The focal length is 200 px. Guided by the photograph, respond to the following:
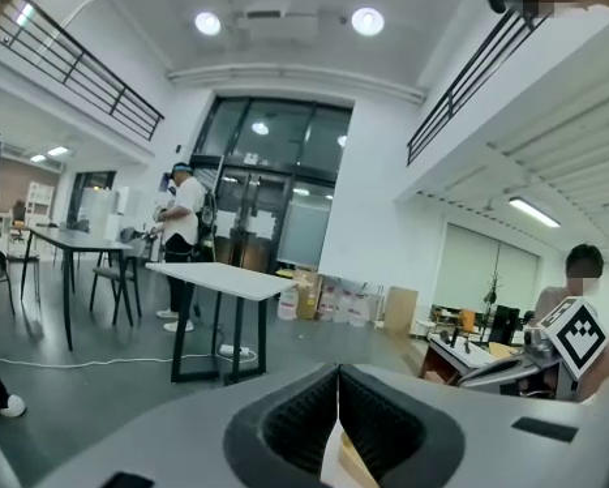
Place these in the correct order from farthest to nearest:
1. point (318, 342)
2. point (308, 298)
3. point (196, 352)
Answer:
point (308, 298), point (318, 342), point (196, 352)

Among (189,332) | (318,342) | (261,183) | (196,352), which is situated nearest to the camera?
(196,352)

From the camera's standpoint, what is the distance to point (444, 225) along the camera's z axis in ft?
11.293

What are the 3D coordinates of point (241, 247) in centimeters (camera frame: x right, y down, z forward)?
(-130.8, 5.6, 411.8)

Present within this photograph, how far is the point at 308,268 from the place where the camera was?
145.44 inches

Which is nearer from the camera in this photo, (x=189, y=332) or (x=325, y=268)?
(x=189, y=332)

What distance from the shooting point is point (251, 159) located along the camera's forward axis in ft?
13.605

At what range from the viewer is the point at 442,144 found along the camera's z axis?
6.182 ft

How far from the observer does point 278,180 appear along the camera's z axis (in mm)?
4151

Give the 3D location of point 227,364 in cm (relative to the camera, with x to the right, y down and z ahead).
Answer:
(-62.5, 91.3, 134.3)

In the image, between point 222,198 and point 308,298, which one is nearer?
point 308,298

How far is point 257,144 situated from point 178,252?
3415 millimetres

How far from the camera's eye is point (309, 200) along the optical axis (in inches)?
161.21

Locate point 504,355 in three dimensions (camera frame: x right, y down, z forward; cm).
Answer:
(271.6, 149.9, 162.0)

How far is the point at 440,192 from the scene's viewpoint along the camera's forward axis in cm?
312.5

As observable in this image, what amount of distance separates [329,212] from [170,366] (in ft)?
11.661

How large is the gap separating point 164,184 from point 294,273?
11.625 ft

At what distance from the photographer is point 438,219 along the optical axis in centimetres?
345.8

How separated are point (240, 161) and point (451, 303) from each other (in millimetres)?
5503

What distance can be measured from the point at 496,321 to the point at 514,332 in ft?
1.750

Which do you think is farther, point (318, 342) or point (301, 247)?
point (301, 247)

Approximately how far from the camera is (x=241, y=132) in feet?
14.534

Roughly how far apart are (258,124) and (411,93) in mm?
3432
